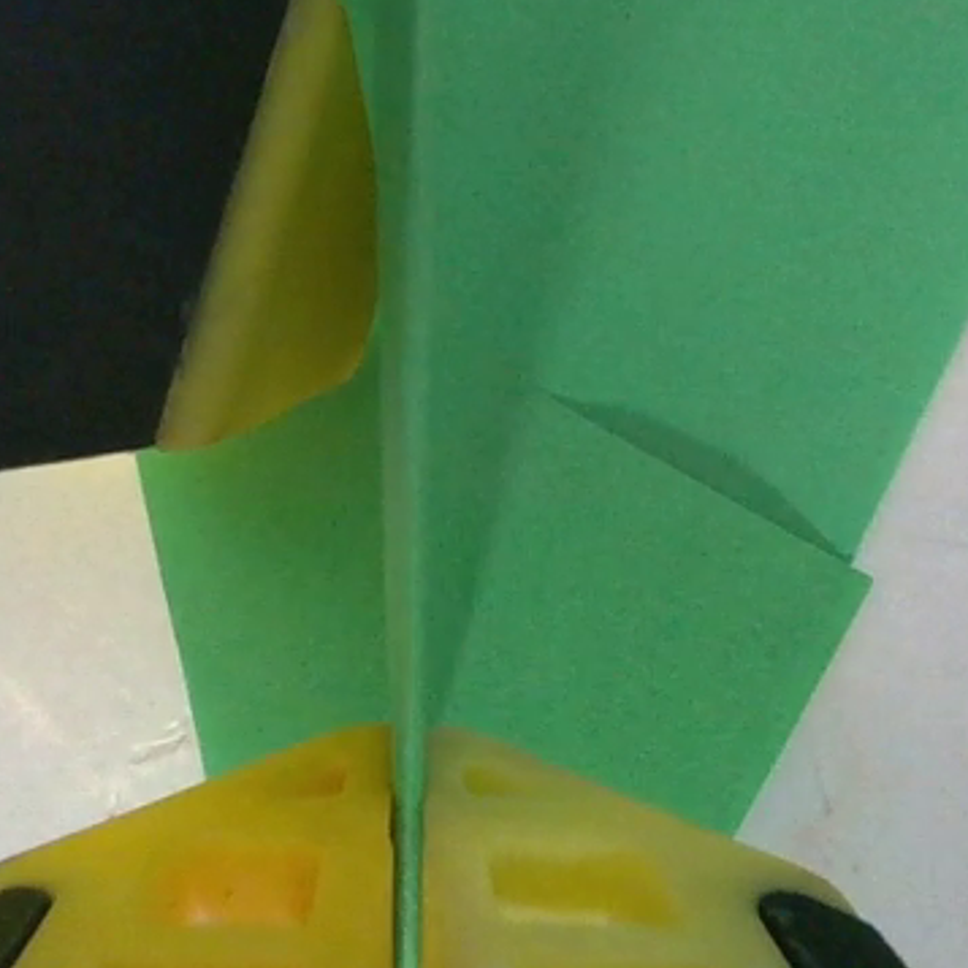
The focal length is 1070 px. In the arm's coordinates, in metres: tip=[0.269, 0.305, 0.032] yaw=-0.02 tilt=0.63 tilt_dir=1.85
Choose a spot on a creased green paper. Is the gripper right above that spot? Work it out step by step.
Creased green paper: at (695, 101)
Going straight down, the gripper lands at: (440, 741)
Error right in the image ≈ 0.028 m
Error up in the image ≈ 0.065 m
Image right, in the arm's axes = (cos(yaw), sin(yaw)) = (cos(-0.02), sin(-0.02)) = (1.000, -0.020)
Image up, in the arm's axes = (-sin(yaw), cos(yaw)) = (0.020, 1.000)
Move = error right × image right + error up × image up = 0.028 × (1.000, -0.020) + 0.065 × (0.020, 1.000) = (0.029, 0.064) m
New position = tip + move = (0.269, 0.305) + (0.029, 0.064) = (0.298, 0.369) m
Length of the move = √(0.029² + 0.064²) = 0.070 m
Lined up (within 0.02 m)? 0.070 ≥ 0.02, so no
